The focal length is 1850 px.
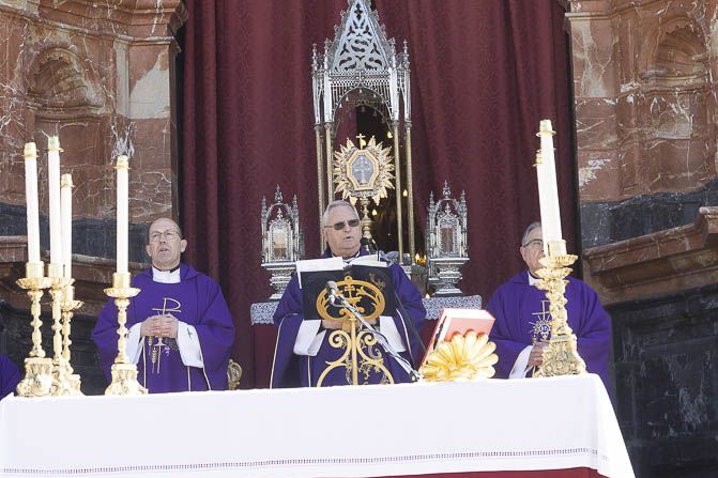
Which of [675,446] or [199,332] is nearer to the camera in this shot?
[199,332]

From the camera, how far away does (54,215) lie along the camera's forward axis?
657 cm

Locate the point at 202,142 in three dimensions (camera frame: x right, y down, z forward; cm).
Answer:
(-103, -64, 1217)

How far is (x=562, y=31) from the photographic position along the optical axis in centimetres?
1215

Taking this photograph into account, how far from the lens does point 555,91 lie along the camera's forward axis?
12052 millimetres

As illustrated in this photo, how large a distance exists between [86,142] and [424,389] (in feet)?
19.1

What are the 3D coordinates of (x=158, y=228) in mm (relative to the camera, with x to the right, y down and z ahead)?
(-949, -51, 8756)

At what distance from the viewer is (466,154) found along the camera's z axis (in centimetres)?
1198

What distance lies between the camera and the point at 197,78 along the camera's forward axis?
40.2 ft

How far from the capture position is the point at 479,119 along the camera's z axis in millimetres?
12063

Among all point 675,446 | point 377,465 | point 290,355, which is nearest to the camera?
point 377,465

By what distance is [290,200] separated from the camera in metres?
12.1

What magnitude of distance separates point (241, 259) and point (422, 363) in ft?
14.7

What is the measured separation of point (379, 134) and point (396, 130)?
1.05 meters

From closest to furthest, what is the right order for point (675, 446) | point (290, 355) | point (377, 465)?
point (377, 465), point (290, 355), point (675, 446)

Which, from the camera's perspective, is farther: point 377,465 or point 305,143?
point 305,143

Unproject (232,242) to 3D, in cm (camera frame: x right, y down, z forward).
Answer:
(-82, 2, 1195)

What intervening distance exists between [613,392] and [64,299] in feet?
16.5

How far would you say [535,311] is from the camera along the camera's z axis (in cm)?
919

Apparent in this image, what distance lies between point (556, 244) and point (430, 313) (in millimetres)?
3925

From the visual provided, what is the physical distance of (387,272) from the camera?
786 centimetres

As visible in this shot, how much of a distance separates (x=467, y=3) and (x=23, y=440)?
657 centimetres

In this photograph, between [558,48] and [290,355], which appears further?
[558,48]
